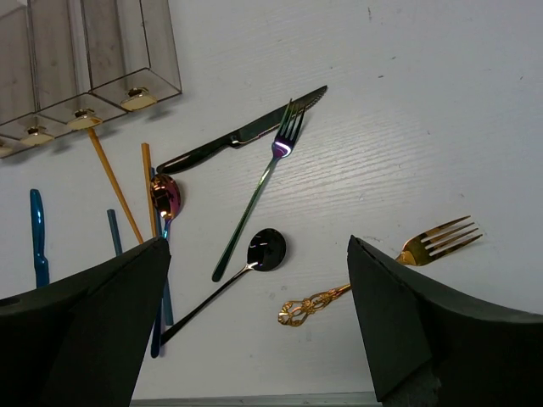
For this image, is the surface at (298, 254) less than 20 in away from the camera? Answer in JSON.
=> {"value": true}
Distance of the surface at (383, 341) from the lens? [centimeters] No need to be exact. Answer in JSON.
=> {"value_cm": 10}
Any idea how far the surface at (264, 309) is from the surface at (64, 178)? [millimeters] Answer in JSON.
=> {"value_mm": 328}
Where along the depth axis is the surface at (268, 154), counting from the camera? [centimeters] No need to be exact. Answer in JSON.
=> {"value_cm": 36}
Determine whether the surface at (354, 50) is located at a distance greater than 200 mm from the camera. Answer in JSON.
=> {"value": true}
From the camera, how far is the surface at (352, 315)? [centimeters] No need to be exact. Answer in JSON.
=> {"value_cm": 32}
